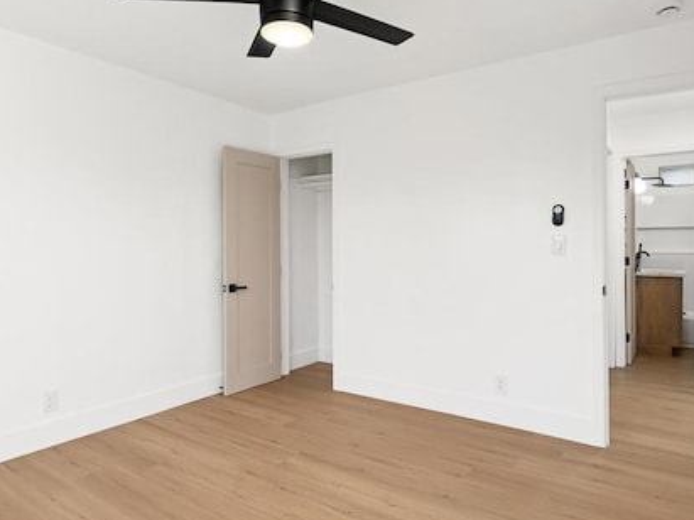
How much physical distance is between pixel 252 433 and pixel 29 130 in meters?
2.44

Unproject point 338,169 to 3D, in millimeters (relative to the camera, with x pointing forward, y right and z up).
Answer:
(4394, -74, 802)

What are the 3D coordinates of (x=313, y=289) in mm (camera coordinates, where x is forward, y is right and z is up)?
(5522, -375, -327)

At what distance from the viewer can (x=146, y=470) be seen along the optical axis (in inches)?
114

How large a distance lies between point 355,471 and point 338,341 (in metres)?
1.67

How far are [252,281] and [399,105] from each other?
2.01 m

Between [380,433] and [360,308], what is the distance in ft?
3.89

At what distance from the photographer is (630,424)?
3.52 metres

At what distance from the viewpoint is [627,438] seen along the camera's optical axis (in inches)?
129

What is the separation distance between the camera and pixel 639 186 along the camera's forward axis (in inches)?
247

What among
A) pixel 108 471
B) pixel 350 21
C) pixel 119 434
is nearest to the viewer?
pixel 350 21

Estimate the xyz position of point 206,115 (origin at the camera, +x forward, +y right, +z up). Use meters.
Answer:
(4.25, -1.20, 1.24)

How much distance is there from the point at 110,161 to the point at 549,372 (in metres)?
3.42

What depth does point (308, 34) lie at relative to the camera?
205 cm

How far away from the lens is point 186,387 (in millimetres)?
4086

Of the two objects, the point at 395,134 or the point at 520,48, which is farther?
the point at 395,134

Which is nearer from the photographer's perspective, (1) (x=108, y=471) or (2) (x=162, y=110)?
(1) (x=108, y=471)

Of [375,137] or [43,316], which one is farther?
[375,137]

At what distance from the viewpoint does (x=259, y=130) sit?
15.7 feet

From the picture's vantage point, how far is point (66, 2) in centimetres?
266

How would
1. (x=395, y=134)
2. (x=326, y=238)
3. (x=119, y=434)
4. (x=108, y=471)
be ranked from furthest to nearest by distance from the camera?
(x=326, y=238), (x=395, y=134), (x=119, y=434), (x=108, y=471)

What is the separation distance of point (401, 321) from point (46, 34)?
10.3ft

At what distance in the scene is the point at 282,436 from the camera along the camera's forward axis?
3380mm
